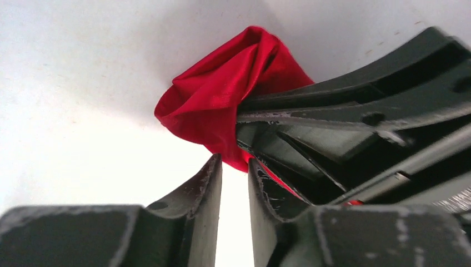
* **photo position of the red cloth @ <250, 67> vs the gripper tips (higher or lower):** Higher.
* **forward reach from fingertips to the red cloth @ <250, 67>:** 30 mm.
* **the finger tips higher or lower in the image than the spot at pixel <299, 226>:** Higher.
